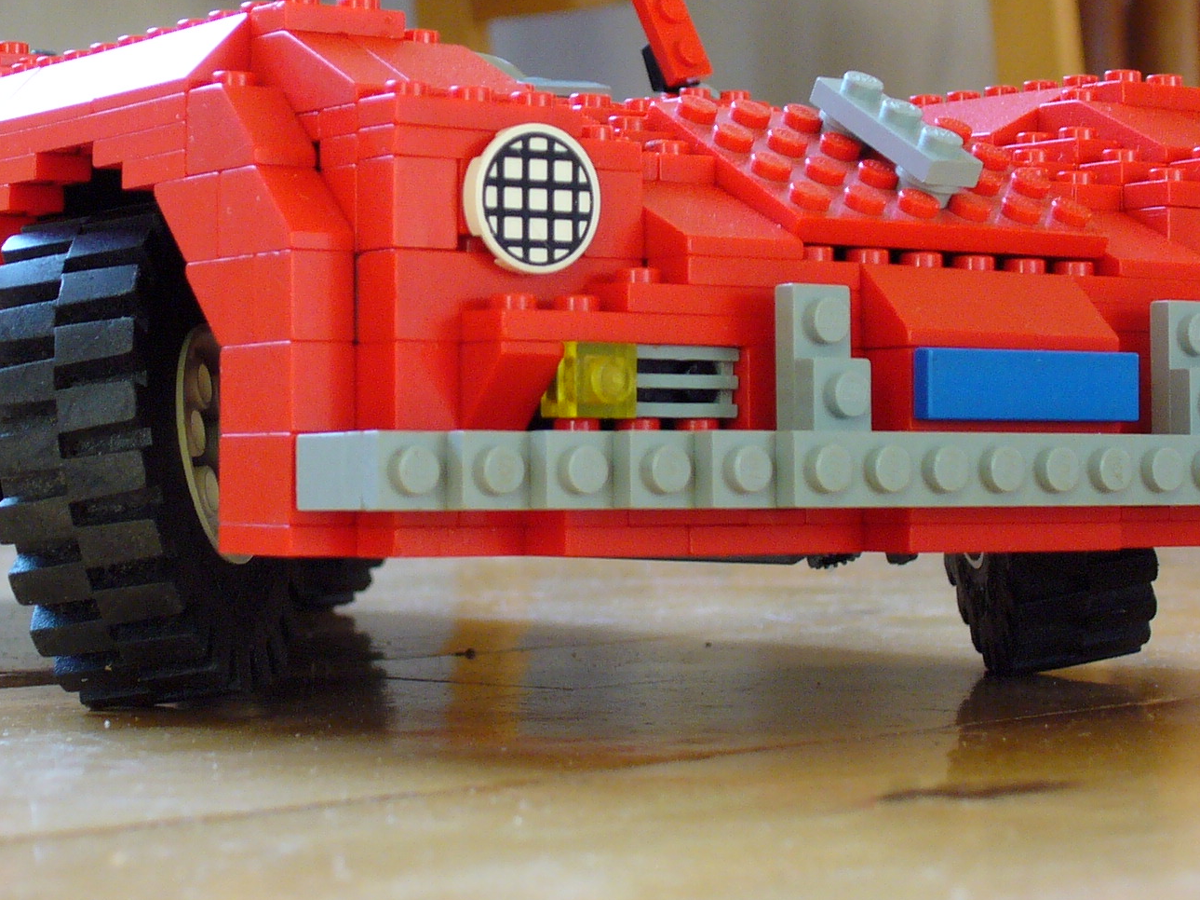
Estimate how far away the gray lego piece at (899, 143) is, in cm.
35.3
